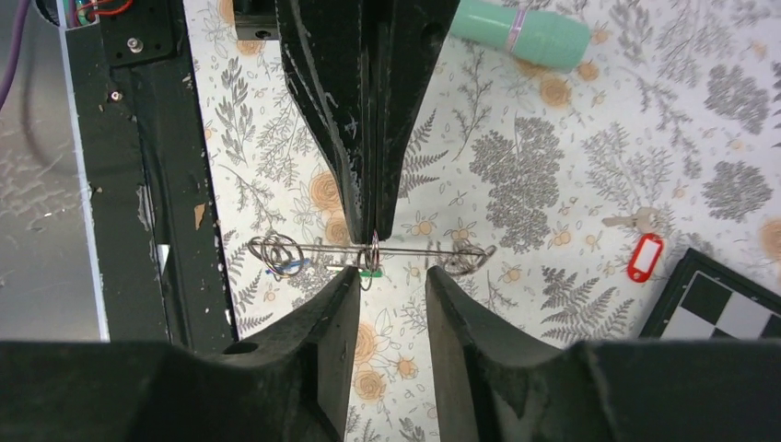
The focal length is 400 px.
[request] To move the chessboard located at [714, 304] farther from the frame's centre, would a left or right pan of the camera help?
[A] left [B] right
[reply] A
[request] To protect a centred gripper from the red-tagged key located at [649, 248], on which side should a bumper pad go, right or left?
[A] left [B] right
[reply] B
